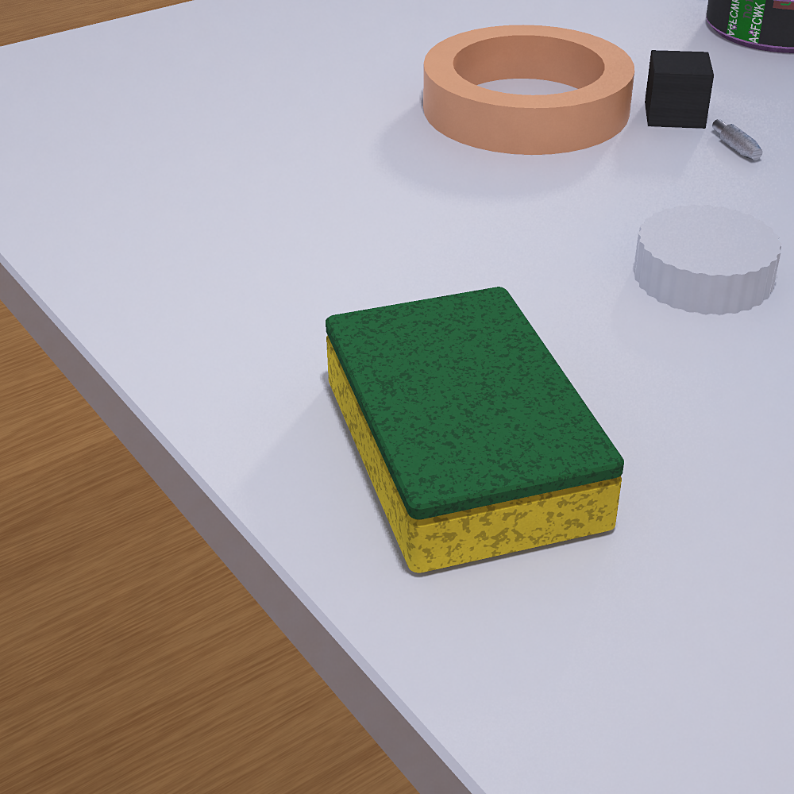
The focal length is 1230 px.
the surface at (533, 539) depth value (meters) ... 0.374
z offset the plug at (738, 140) from the surface at (228, 429) (meters) ... 0.159
the surface at (163, 617) z distance from camera (meters) ... 1.358
greater camera distance (the cap at (707, 259), the cube at (679, 89)) ... cube
closest to lens, the surface at (693, 175) or the surface at (555, 417) ... surface at (555, 417)
